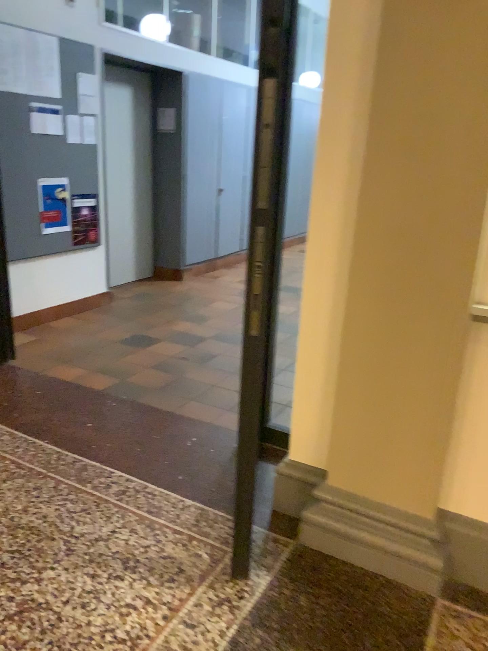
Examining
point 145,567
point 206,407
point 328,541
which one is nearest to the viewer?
point 145,567

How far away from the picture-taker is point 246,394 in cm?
266

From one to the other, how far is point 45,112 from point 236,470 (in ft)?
10.4

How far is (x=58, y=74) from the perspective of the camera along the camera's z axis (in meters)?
4.12

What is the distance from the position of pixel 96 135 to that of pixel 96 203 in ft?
1.88

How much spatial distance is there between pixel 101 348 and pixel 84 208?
1.43 m

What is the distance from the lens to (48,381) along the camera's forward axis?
331 cm

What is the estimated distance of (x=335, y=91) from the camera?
69.4 inches

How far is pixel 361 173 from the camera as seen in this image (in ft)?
5.66

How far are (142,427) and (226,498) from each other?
74 cm

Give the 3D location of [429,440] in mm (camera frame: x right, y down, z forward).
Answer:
(628, 409, 1819)

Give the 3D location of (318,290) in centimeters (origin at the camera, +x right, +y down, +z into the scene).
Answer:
(27, -10, 196)

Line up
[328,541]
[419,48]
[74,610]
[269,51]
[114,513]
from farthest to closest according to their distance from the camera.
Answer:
[114,513] → [328,541] → [74,610] → [419,48] → [269,51]

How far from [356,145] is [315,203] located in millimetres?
241

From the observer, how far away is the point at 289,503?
2096 millimetres

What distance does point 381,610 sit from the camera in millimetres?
1753

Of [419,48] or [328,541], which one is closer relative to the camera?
[419,48]

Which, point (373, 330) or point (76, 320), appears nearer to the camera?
point (373, 330)

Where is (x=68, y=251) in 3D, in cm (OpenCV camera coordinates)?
(-148, -57, 459)

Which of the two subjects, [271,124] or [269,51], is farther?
[271,124]

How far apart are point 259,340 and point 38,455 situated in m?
1.16

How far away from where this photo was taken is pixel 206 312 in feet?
15.8

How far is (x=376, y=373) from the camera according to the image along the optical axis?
6.06 ft
